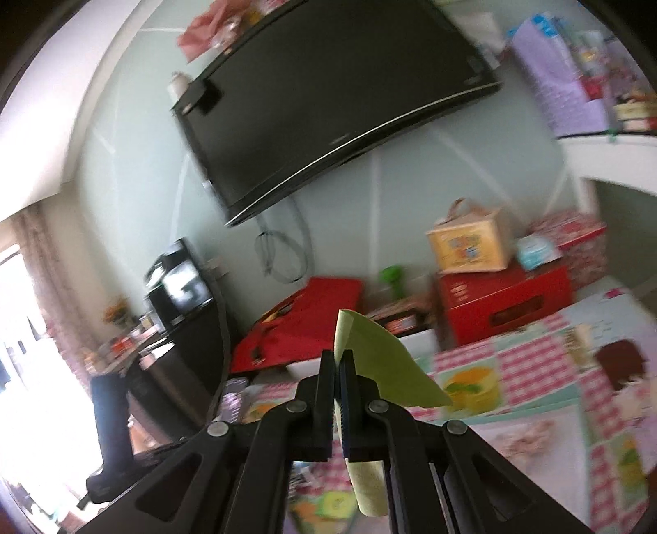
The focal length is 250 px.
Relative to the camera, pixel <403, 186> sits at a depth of 68.5 centimeters.
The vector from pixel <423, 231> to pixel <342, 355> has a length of 69.7 centimeters.
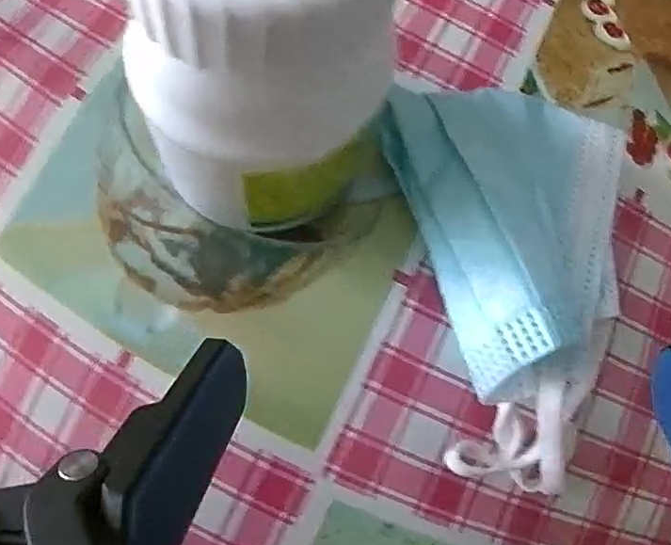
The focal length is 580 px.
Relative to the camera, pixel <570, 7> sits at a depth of 19.4 centimeters.
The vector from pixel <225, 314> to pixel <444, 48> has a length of 11.4 centimeters.
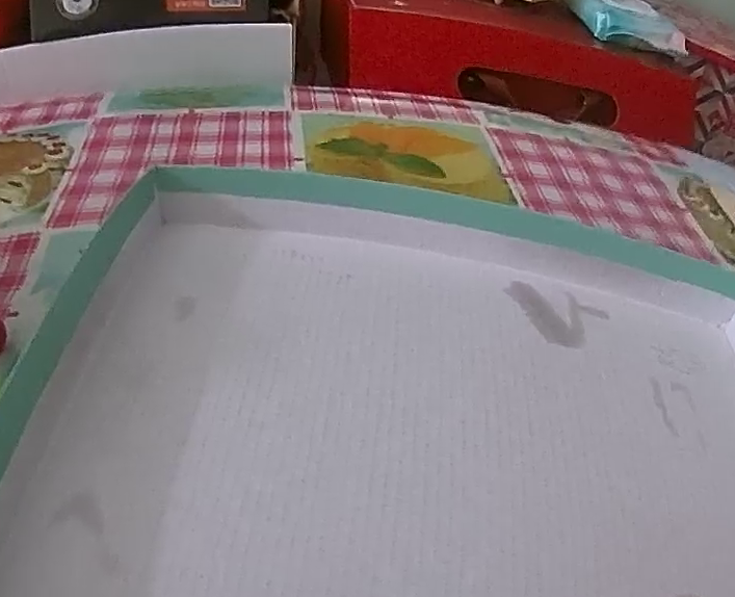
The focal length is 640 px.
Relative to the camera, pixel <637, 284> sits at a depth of 28.8 centimeters.
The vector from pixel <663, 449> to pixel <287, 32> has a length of 37.9 centimeters.
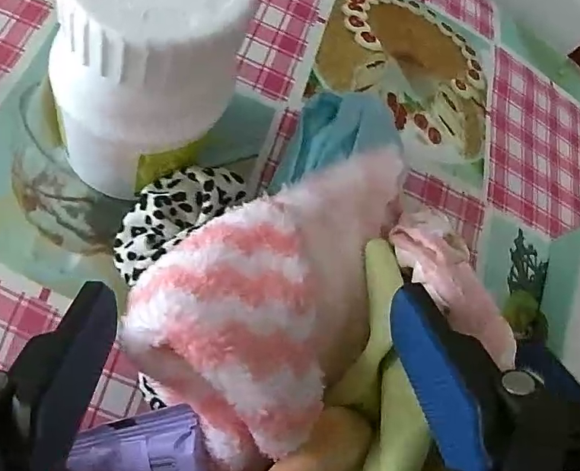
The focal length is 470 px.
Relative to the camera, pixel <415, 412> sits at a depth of 12.3 centimeters.
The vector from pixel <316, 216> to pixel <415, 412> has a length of 6.6 centimeters.
